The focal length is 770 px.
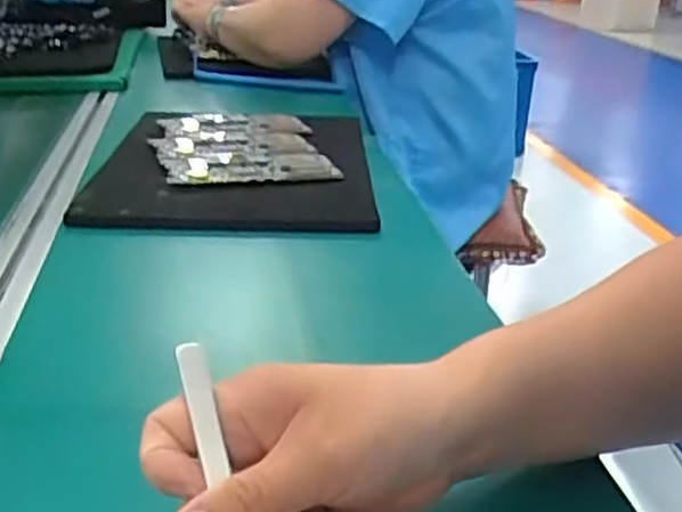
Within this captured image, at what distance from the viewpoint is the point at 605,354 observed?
330 millimetres

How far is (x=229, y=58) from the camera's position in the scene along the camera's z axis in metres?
1.14

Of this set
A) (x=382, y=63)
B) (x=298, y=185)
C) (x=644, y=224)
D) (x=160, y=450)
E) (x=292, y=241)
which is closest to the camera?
(x=160, y=450)

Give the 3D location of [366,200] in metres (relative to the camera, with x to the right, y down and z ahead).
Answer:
(0.021, -0.046, 0.649)

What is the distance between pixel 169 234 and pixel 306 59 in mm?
585

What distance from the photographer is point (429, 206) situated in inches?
44.83

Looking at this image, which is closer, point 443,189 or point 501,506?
point 501,506

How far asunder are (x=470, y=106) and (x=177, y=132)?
52.9 centimetres

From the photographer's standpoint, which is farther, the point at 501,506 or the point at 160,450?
the point at 501,506

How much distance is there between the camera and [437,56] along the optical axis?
3.551 ft

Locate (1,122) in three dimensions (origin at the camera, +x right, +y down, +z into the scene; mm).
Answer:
(-417, -163, 964)

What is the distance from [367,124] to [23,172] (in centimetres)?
45.7

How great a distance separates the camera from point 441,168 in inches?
44.70

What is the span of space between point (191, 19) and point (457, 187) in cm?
47.0

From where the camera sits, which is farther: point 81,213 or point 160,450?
point 81,213

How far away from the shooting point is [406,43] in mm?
1046

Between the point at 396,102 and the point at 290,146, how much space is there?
36.4cm

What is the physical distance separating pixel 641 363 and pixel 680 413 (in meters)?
0.04

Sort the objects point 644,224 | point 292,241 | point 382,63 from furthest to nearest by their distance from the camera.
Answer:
point 644,224 > point 382,63 > point 292,241

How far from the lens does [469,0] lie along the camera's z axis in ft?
3.45

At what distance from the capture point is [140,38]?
1.25 metres

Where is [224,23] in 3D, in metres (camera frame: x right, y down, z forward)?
(-0.158, -0.311, 1.070)

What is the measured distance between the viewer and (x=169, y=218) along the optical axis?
59.9 centimetres
